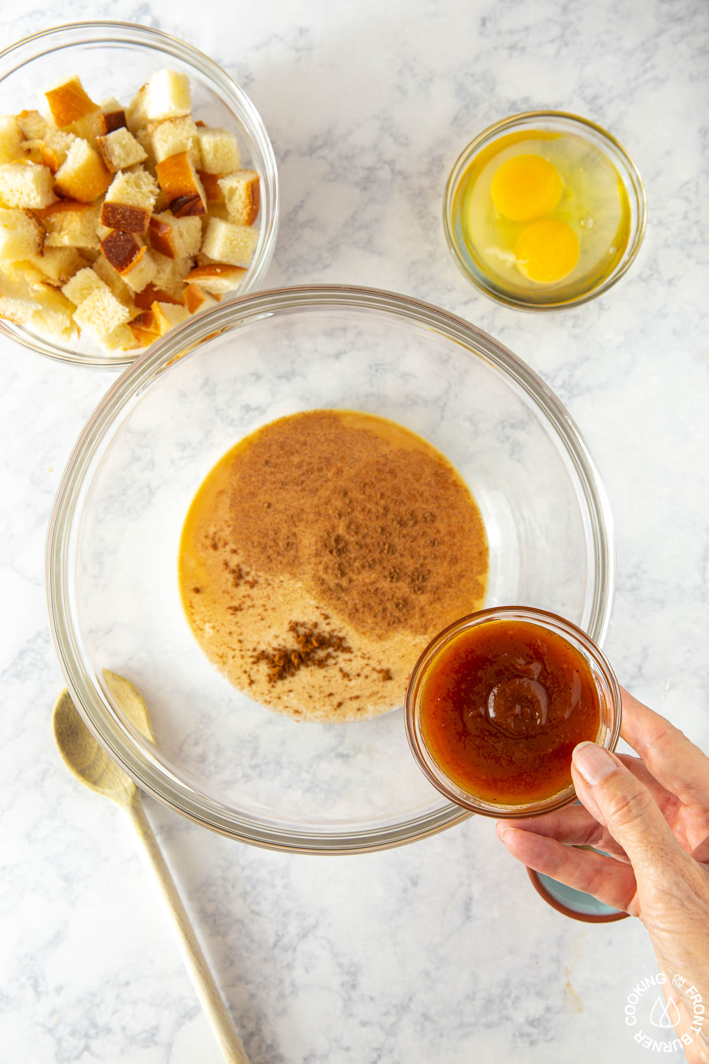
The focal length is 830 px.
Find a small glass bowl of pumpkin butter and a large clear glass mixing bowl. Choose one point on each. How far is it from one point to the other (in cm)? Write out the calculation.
Small glass bowl of pumpkin butter: pixel (509, 709), depth ≈ 33.5 cm
Large clear glass mixing bowl: pixel (158, 495), depth ≈ 43.0 cm
Offset across the image ≈ 18.7 cm
Depth offset = 43.0 - 33.5 = 9.5 cm
Distance = sqrt(offset across the image^2 + depth offset^2) = sqrt(18.7^2 + 9.5^2) = 21.0 cm
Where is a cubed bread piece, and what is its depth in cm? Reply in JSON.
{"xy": [159, 100], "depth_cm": 38.0}
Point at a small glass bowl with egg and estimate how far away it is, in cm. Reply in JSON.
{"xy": [543, 211], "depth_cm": 41.0}
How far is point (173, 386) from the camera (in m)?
0.423
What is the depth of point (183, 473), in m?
0.430
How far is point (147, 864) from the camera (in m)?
0.422
